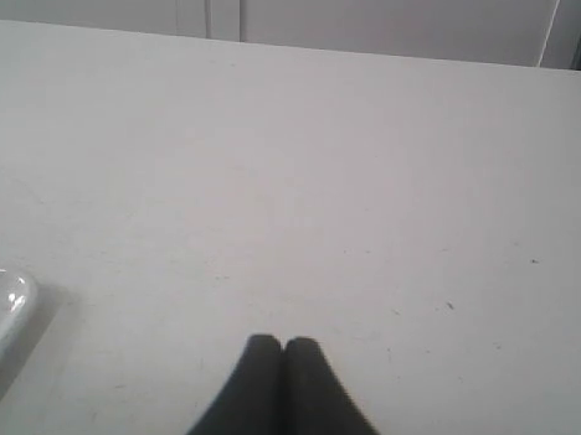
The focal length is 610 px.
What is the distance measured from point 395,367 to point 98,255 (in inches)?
7.72

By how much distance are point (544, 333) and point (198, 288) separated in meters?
0.204

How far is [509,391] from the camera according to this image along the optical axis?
0.320m

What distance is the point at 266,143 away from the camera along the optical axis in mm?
520

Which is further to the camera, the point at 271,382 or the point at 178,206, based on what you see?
the point at 178,206

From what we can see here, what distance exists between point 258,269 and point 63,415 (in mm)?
143

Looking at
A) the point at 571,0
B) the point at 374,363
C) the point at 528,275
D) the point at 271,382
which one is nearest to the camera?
the point at 271,382

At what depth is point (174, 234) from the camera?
0.410 m

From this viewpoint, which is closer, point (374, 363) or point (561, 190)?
point (374, 363)

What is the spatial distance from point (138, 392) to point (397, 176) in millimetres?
271

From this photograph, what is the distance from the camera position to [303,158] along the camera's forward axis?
0.502 metres

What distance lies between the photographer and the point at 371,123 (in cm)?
56.1

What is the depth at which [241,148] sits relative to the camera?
51.0 centimetres

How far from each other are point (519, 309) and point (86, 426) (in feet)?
0.824

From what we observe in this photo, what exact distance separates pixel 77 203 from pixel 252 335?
18.0cm

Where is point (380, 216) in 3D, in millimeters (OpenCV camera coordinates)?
(65, -1, 441)

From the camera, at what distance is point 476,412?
0.308m

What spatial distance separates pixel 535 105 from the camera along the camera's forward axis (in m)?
0.610

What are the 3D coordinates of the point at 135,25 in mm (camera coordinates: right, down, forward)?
(-213, -265, 846)

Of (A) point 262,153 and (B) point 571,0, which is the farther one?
(B) point 571,0

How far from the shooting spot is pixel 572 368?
33.5 cm

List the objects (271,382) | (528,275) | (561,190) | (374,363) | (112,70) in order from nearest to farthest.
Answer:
(271,382), (374,363), (528,275), (561,190), (112,70)

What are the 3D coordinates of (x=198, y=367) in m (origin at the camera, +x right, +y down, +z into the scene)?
(-0.048, 0.079, 0.320)
